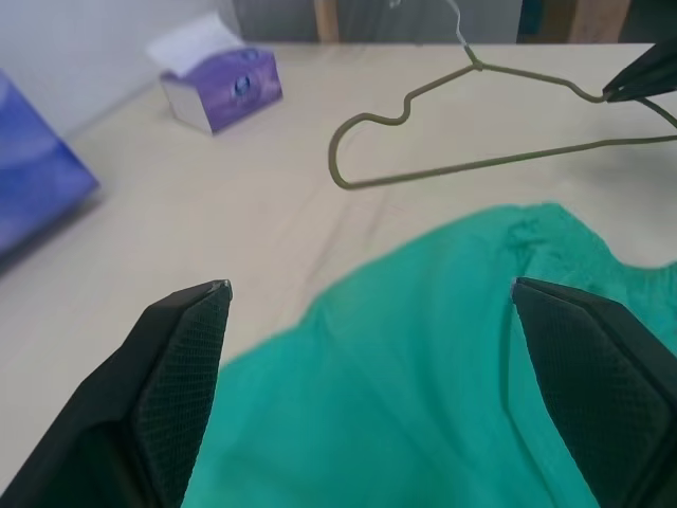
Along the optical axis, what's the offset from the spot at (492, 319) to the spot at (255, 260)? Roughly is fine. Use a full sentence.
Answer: The depth of the spot at (255, 260) exceeds that of the spot at (492, 319) by 4 inches.
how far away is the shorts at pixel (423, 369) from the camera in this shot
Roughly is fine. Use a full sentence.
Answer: Along the camera's viewing axis, the shorts at pixel (423, 369) is 9 inches out.
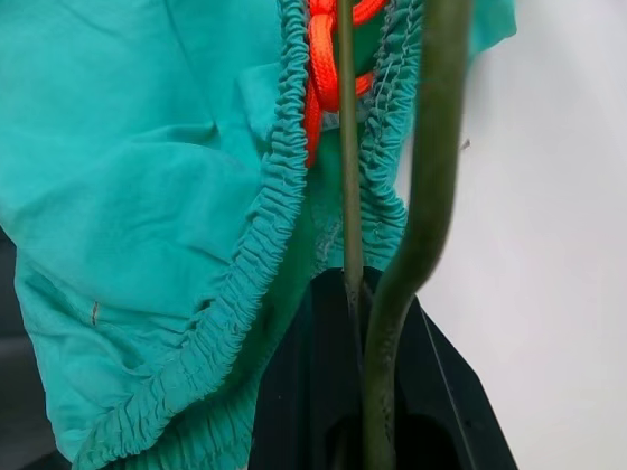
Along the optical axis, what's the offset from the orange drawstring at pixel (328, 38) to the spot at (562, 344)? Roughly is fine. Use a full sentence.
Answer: The depth of the spot at (562, 344) exceeds that of the orange drawstring at pixel (328, 38) by 3 inches.
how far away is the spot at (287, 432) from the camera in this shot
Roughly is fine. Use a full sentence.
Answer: Along the camera's viewing axis, the spot at (287, 432) is 2 inches out.
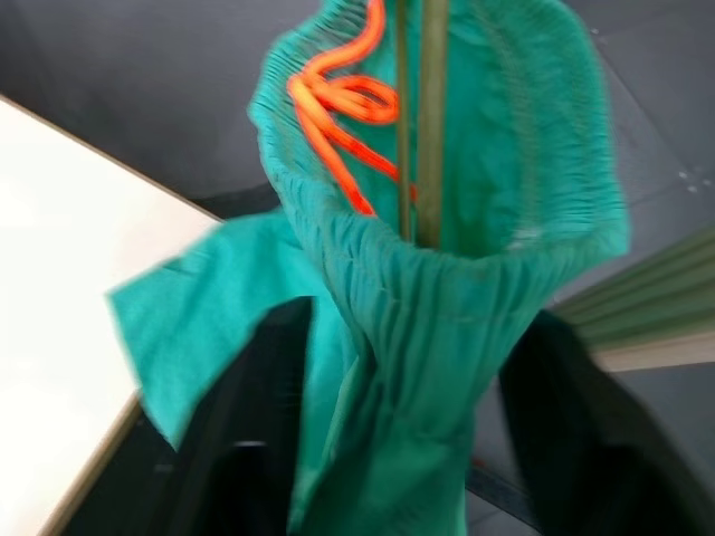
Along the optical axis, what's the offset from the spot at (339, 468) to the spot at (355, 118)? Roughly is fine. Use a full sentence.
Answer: The depth of the spot at (355, 118) exceeds that of the spot at (339, 468) by 2 inches.
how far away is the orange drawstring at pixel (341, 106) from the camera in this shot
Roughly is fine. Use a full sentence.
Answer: Along the camera's viewing axis, the orange drawstring at pixel (341, 106) is 5 inches out.
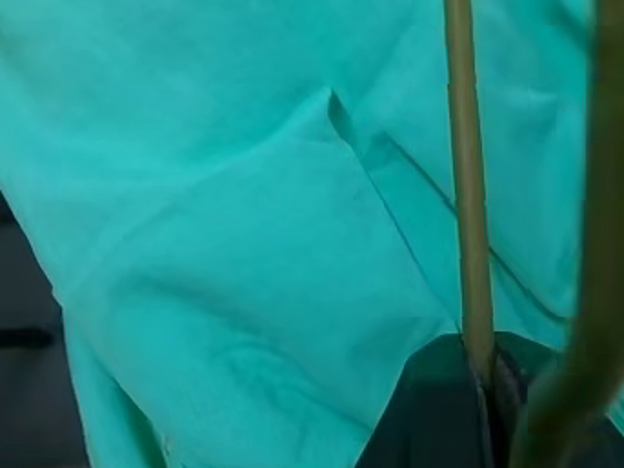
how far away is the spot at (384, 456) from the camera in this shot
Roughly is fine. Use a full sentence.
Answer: Along the camera's viewing axis, the spot at (384, 456) is 3 inches out.
